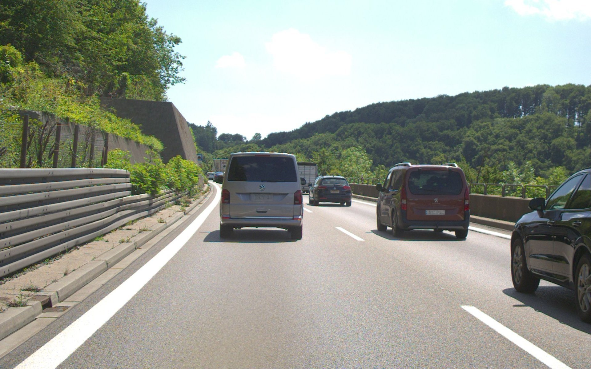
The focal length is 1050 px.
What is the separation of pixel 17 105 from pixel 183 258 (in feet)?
33.6

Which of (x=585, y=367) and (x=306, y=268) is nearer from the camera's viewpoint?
(x=585, y=367)

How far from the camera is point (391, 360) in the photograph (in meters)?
8.59

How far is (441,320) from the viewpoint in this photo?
36.0ft

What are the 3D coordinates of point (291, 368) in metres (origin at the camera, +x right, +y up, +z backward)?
(-0.02, -1.44, -8.14)

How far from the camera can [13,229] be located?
12528 mm

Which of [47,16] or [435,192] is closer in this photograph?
[435,192]

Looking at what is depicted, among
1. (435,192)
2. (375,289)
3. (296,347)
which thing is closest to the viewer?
(296,347)

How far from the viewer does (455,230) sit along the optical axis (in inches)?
963

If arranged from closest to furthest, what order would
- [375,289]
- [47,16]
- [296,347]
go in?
[296,347]
[375,289]
[47,16]

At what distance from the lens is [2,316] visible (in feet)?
33.0

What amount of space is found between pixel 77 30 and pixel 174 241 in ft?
151

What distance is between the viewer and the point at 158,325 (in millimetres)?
10440

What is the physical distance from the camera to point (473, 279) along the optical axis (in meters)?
15.3

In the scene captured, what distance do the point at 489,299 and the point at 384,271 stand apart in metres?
3.40

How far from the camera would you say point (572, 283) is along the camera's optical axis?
11.5 meters

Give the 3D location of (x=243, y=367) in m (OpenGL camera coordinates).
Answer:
(-0.39, -1.44, -8.21)

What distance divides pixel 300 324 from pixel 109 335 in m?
1.95

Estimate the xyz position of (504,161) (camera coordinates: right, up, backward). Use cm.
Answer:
(1142, 103, -5709)

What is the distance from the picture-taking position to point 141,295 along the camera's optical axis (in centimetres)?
1273

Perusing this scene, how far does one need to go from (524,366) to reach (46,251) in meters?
8.32

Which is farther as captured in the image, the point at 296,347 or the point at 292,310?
the point at 292,310

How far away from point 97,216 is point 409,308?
878 centimetres
